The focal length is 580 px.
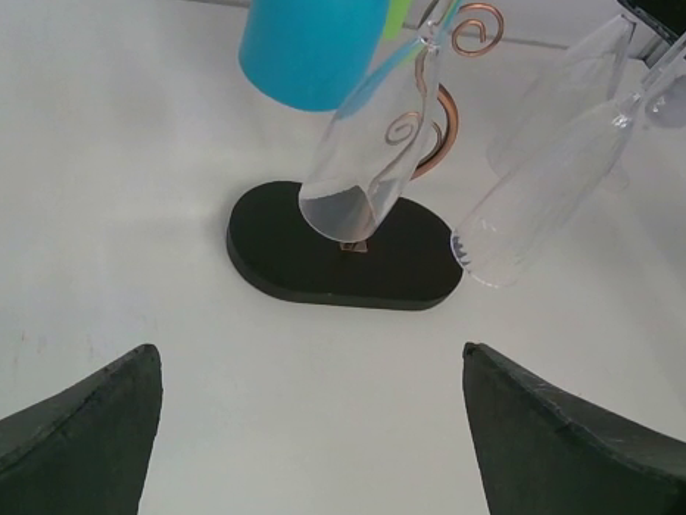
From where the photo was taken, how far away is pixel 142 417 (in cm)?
12.7

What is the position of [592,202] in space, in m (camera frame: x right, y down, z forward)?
(0.294, -0.064, 0.692)

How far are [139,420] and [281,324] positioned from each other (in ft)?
1.095

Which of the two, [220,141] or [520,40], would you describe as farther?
[520,40]

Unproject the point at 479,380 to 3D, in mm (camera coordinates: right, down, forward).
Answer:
(32, 29, 133)

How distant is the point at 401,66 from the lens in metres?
0.271

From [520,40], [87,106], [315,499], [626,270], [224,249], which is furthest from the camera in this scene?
[520,40]

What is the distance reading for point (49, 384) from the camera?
373 mm

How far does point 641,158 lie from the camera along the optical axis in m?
0.785

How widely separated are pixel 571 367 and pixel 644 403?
0.077 meters

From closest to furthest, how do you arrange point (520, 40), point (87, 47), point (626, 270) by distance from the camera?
point (87, 47) < point (626, 270) < point (520, 40)

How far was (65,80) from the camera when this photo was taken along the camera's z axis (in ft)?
1.762

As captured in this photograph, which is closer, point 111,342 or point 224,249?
point 111,342

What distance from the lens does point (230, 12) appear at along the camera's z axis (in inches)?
26.82

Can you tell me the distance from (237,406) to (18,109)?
33.2 centimetres

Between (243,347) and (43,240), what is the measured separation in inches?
6.93

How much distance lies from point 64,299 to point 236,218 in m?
0.150

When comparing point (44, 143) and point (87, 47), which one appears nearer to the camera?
point (44, 143)

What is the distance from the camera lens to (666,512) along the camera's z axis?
0.206 ft

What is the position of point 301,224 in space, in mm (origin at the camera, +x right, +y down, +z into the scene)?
(-37, -28, 505)

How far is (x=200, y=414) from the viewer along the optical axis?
395 millimetres

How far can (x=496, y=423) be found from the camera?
121mm
